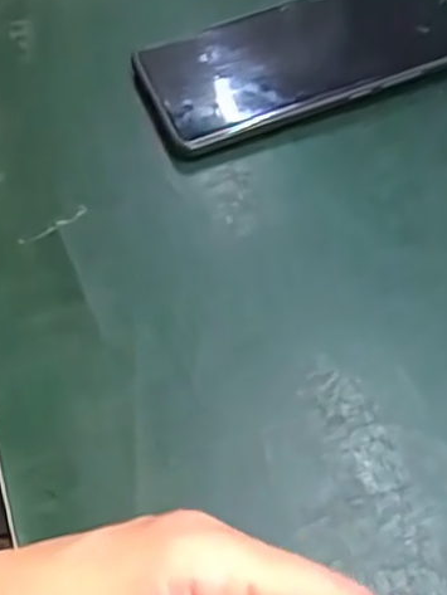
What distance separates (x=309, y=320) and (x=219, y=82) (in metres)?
0.137

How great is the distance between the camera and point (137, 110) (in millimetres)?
381

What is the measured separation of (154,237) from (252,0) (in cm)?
15.3

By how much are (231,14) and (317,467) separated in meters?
0.248

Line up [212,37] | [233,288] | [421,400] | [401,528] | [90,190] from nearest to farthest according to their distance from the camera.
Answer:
[401,528] < [421,400] < [233,288] < [90,190] < [212,37]

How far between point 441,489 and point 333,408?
0.049 meters

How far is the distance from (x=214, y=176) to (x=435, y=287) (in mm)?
113

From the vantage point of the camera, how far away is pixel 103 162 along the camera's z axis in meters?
0.366

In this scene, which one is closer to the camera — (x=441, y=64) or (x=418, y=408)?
(x=418, y=408)

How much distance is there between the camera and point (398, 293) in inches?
12.02

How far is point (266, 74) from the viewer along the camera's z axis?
0.375 m

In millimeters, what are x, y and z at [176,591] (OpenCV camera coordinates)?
(-11, 72, 178)

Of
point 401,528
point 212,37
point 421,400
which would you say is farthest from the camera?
point 212,37

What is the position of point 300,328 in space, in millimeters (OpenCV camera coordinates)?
(31, 13, 299)

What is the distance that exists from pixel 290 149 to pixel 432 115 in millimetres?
70

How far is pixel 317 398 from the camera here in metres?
0.283

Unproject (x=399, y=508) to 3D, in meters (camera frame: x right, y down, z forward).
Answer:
(0.063, 0.076, 0.261)

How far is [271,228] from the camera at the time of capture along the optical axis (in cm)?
32.9

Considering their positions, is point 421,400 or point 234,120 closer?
point 421,400

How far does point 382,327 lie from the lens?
29.8 cm

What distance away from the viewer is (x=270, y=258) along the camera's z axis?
31.9 cm

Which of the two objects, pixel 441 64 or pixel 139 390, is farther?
pixel 441 64

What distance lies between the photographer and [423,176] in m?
0.341
